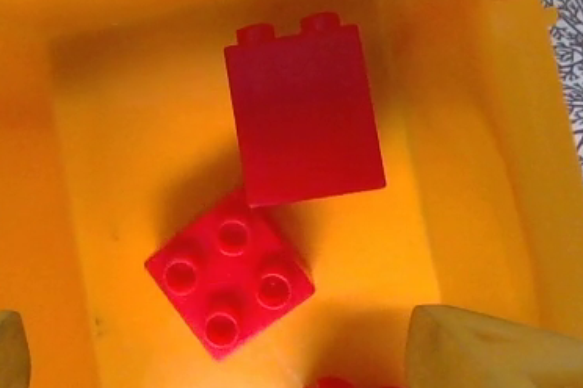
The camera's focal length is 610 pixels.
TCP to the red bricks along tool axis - 4.9 centimeters
